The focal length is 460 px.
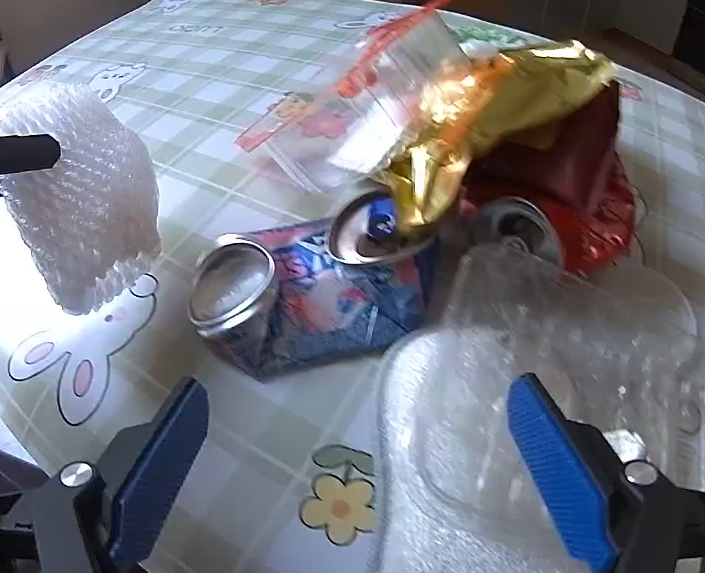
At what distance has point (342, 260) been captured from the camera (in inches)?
7.43

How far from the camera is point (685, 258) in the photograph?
0.235 m

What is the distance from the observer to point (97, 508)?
0.218ft

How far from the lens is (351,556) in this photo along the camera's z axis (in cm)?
15.0

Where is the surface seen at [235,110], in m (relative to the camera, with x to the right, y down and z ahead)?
(-0.094, -0.140, 0.335)

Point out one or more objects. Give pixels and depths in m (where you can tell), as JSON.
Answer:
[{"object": "table", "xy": [227, 86], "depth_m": 0.363}, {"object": "clear plastic tray", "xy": [604, 351]}]

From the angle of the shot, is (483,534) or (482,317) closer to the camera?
(483,534)

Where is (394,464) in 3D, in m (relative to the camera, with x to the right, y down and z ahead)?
(0.015, 0.065, 0.156)

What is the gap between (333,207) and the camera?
0.262 m

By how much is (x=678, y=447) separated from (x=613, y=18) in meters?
2.183

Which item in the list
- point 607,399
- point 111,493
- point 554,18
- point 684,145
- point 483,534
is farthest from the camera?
point 554,18

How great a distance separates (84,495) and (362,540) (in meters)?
0.118

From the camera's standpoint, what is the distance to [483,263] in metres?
0.174

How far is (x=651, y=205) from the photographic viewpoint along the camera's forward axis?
26.4 cm

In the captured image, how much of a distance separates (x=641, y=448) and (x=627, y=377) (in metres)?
0.040

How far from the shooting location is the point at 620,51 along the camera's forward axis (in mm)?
1565

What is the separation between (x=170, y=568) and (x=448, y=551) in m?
0.108

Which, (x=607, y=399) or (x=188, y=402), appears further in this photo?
(x=607, y=399)
